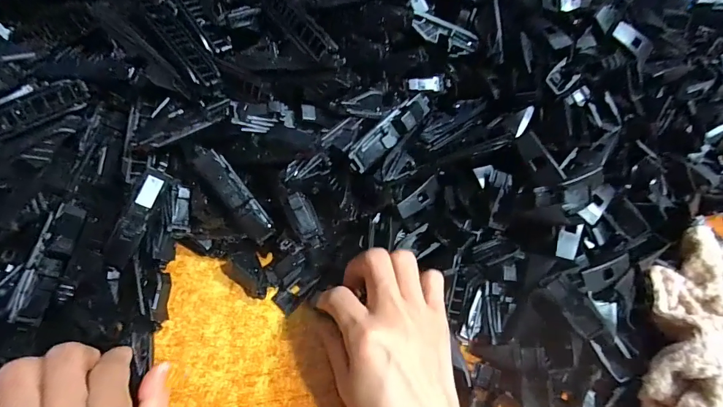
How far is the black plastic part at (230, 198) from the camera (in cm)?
26.6
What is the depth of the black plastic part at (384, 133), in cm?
26.9
